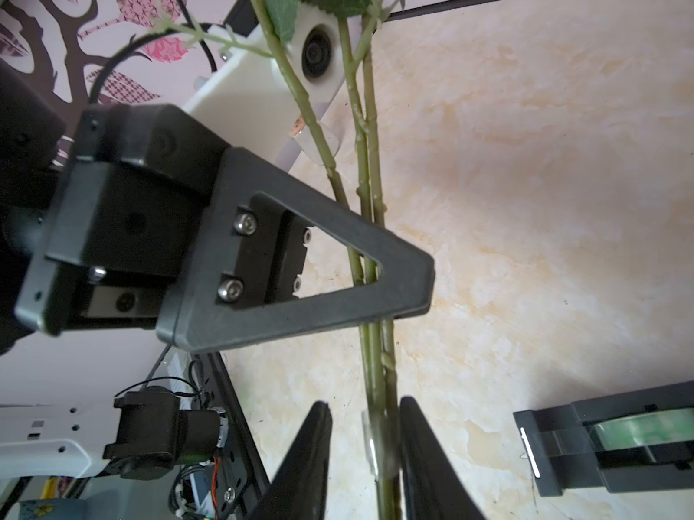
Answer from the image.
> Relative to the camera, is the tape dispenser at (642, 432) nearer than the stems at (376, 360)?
no
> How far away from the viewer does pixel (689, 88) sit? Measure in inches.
9.4 inches
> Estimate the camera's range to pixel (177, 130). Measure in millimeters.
90 millimeters
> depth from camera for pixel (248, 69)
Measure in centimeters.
11.8 centimeters
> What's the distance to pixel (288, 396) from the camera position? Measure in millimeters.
411 millimeters
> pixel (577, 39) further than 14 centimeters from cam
yes
